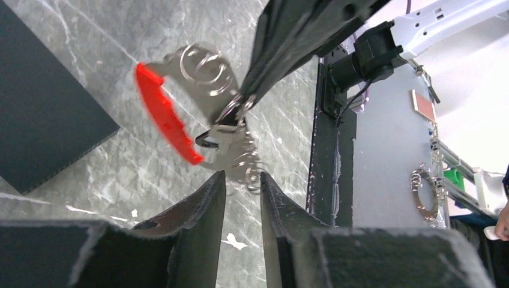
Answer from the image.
**Suppose the picture is rotated 270 degrees counterclockwise. Is the red strip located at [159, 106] then in the bottom or top half?**
top

**Tap the red strip on its side farthest from the black block located at [57, 124]. Does it scoot right or left as the camera sees it?**
left

**Would a gripper starting at the left edge of the image have more or less risk of hitting the black block located at [57, 124] than one at the right edge?**
more

